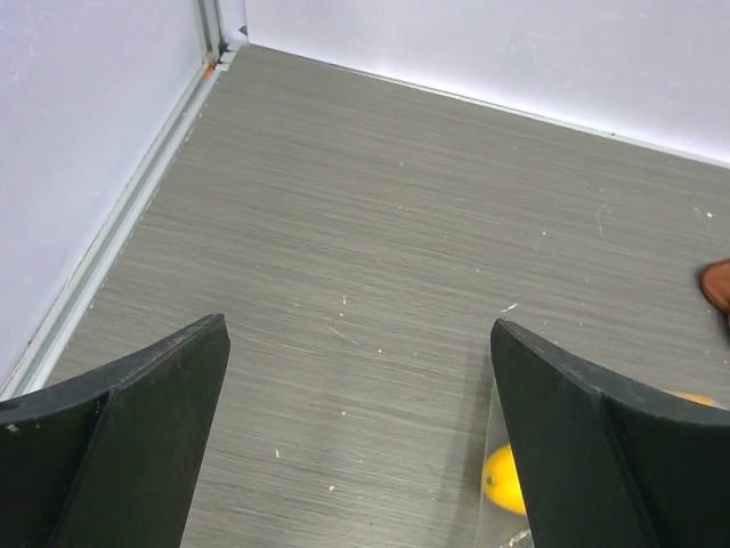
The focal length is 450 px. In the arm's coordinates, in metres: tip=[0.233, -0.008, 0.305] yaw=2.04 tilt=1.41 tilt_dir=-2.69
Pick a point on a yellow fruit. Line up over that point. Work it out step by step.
Yellow fruit: pixel (500, 482)
Where the gripper would land: (316, 459)
Offset right in the picture: about 0.151 m
Offset up in the picture: about -0.021 m
Picture right, in the arm's axes = (cos(yaw), sin(yaw)) = (cos(2.04), sin(2.04)) = (-0.452, 0.892)
Picture up, in the arm's axes = (-sin(yaw), cos(yaw)) = (-0.892, -0.452)
Move = offset right * picture right + offset up * picture up = 0.151 * (-0.452, 0.892) + (-0.021) * (-0.892, -0.452) = (-0.050, 0.144) m
Target = tip + move = (0.233, -0.008) + (-0.050, 0.144) = (0.183, 0.136) m
Length of the move = sqrt((-0.050)^2 + 0.144^2) = 0.152 m
Lined up to begin with (within 0.02 m)? 0.152 >= 0.02, so no
